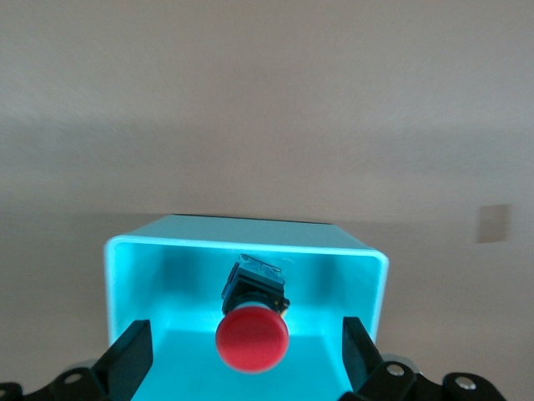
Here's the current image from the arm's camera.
Could you tell me how far to the left or right the red button at <253, 336> is from the fingers?
=> right by 0.3 centimetres
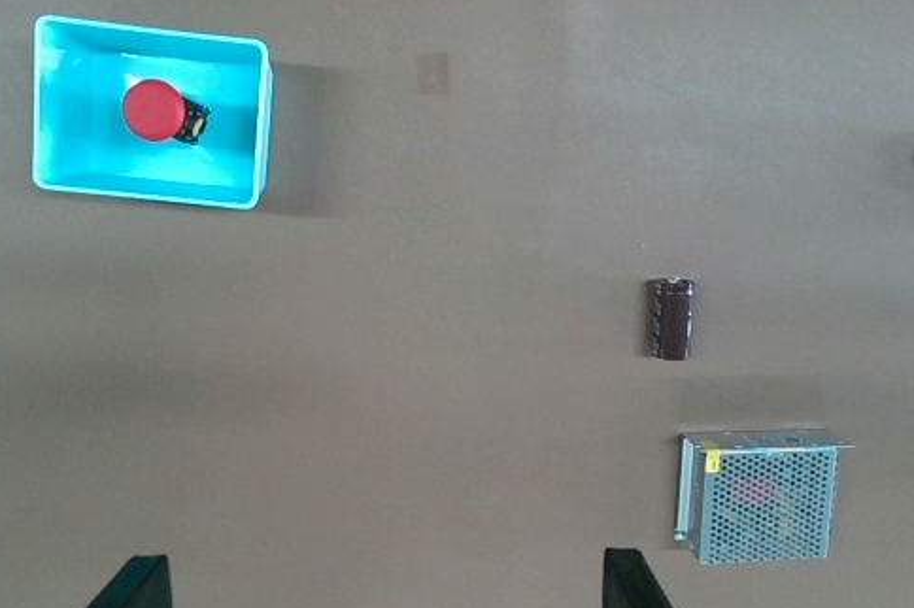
Could you tell me how far to the left or right the red button at <153, 106> is from the fingers?
=> left by 16.3 centimetres
